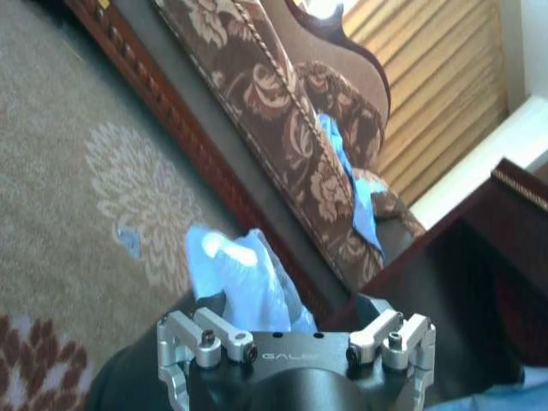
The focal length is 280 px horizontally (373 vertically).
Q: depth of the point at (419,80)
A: 2665 mm
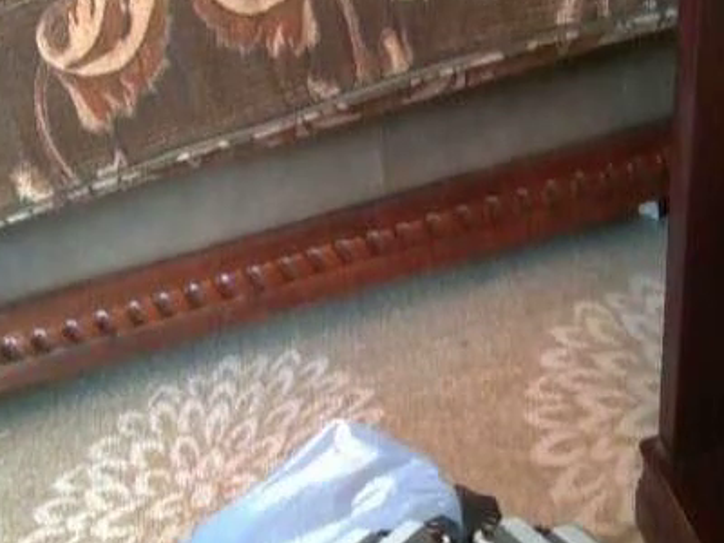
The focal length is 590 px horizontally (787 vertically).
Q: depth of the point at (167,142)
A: 639 mm
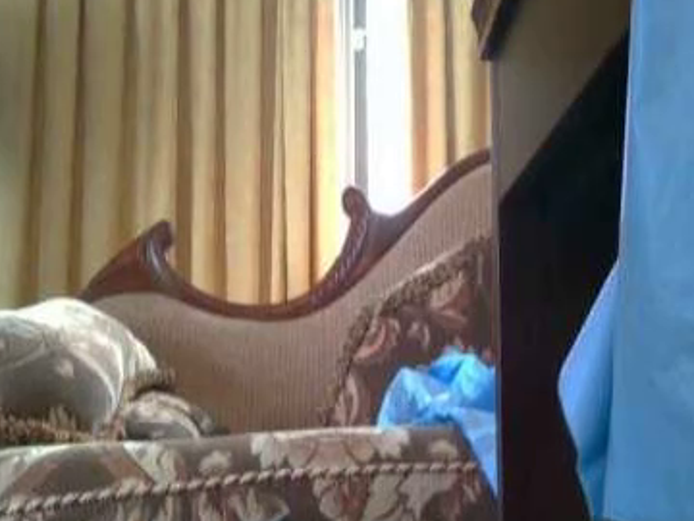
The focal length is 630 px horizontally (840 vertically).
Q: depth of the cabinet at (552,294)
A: 560 mm
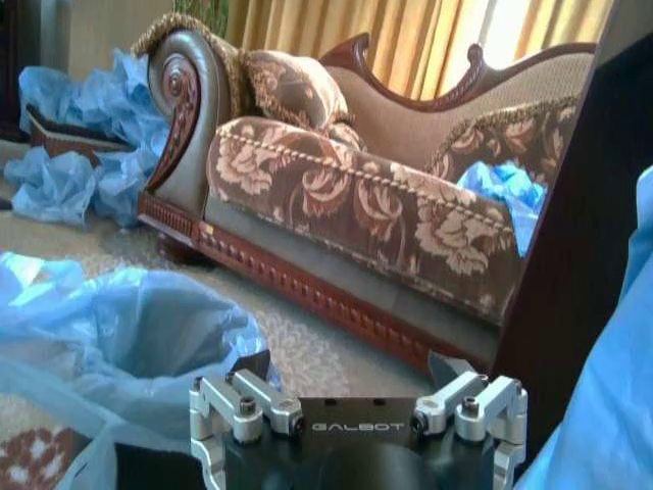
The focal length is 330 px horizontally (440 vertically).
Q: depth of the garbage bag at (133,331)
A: 444 mm
